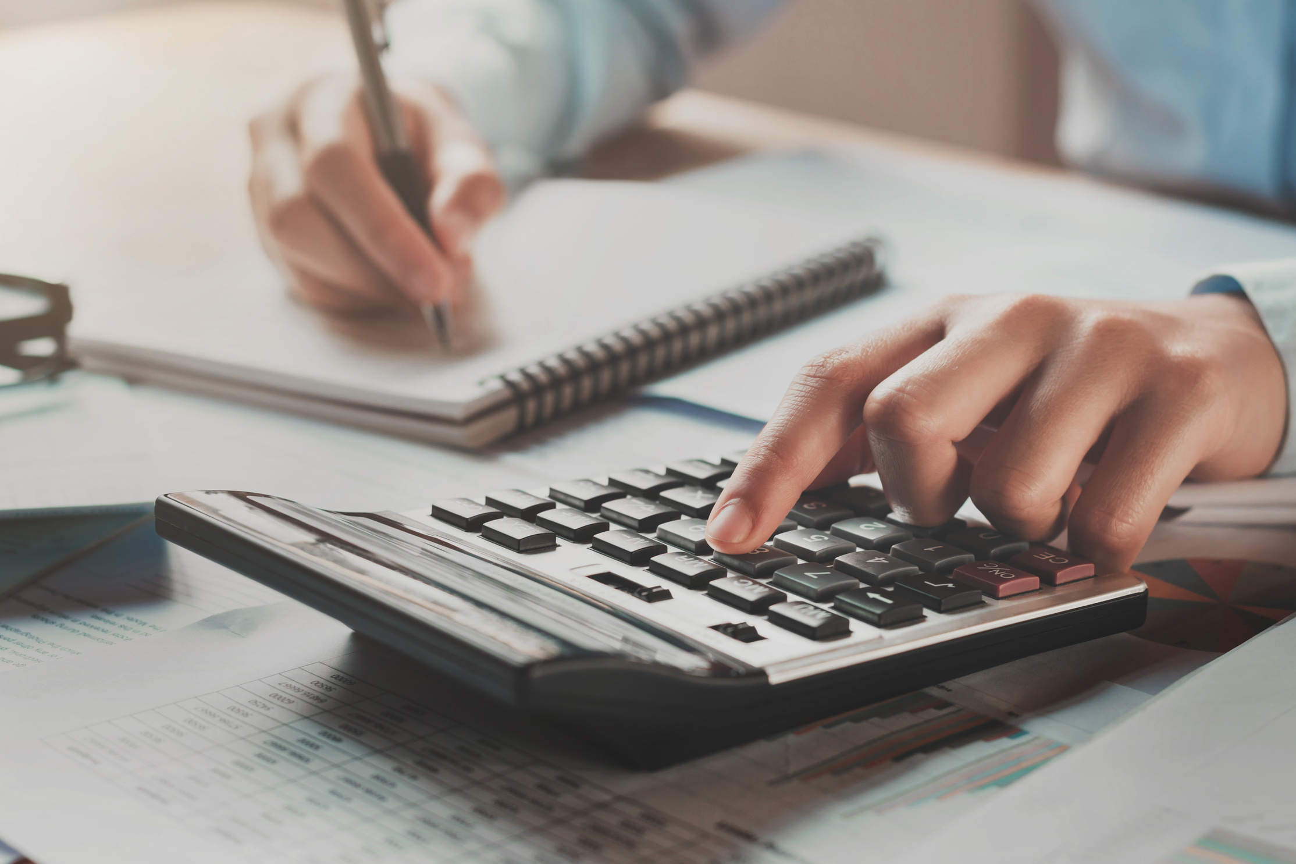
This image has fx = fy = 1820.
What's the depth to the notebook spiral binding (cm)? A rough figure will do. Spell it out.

Fifty-two centimetres.

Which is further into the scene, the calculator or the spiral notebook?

The spiral notebook.

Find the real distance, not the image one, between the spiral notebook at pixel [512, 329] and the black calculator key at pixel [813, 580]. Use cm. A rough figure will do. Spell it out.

Twenty-one centimetres.

